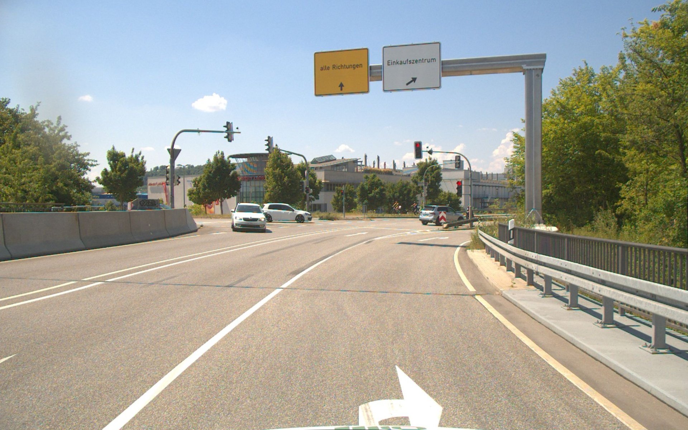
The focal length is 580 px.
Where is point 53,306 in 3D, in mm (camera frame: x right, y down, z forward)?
(-4531, 1388, 8859)

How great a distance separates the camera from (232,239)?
25.5 metres

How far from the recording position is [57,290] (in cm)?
1039

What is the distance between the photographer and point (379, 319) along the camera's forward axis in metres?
8.32

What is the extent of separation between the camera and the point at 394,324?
7.97 meters

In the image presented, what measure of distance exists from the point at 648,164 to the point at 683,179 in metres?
5.23

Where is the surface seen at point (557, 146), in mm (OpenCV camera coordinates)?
(9865, -2937, 27426)

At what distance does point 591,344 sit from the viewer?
6551 mm

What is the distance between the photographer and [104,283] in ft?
36.9

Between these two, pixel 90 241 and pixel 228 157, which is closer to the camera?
pixel 90 241

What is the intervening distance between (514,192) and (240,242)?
50.6ft

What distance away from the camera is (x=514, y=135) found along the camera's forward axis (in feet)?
96.4

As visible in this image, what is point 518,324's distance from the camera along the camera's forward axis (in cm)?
814

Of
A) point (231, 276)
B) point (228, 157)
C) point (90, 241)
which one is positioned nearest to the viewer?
point (231, 276)

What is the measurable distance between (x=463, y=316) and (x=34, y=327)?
19.1ft

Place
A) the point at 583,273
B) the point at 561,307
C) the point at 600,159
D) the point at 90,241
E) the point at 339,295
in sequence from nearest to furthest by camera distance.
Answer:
the point at 583,273 < the point at 561,307 < the point at 339,295 < the point at 90,241 < the point at 600,159

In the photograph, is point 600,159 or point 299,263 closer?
point 299,263

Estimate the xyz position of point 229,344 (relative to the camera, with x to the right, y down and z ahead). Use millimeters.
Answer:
(-1347, 1424, 6494)

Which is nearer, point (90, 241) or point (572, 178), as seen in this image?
point (90, 241)

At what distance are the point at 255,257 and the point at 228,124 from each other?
2607cm

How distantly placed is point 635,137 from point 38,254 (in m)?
19.6

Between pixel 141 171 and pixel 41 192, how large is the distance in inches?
1883

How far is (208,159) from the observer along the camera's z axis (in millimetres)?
75496
